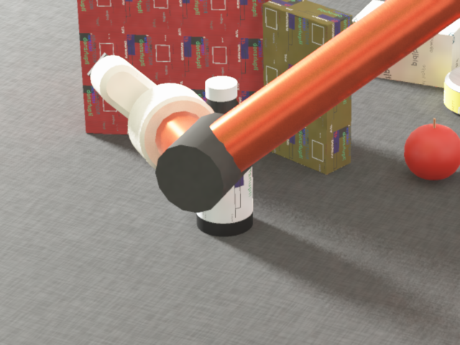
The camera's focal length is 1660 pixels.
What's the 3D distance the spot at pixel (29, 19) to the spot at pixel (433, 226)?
0.7 m

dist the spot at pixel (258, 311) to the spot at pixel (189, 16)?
0.4 m

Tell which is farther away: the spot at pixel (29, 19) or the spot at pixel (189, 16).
the spot at pixel (29, 19)

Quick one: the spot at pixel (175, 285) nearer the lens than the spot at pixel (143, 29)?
yes

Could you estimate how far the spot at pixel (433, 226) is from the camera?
1.6 m

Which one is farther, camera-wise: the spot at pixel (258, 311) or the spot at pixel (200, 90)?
the spot at pixel (200, 90)

